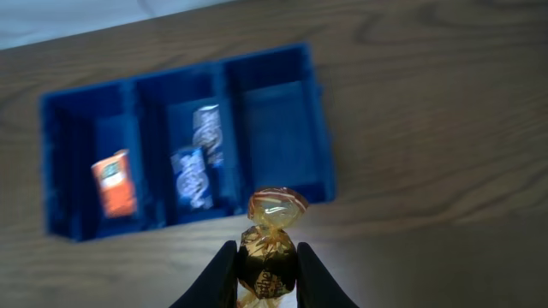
Q1. Width across the blue three-bin tray, please.
A1. 170 millimeters

Q2. Along whichever side is longest, how long is the blue three-bin tray?
A2. 294 millimeters

Q3. Nearer to camera: the blue three-bin tray, or the gold-wrapped candy?
A3. The gold-wrapped candy

